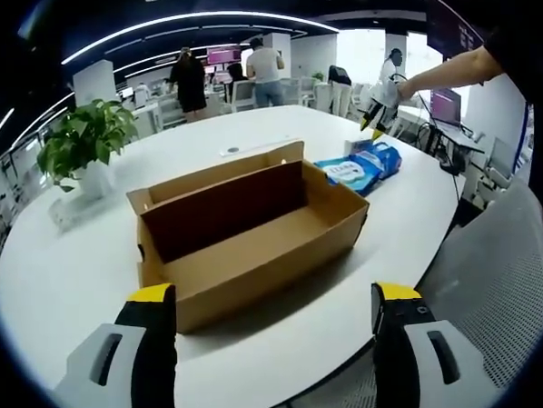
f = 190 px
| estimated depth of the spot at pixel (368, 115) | 47.7 cm |
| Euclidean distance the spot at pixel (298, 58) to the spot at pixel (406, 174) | 703.2 cm |
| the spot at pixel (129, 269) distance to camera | 25.4 cm |
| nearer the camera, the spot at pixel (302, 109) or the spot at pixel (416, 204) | The spot at pixel (416, 204) |
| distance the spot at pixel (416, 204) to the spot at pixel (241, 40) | 728.7 cm |
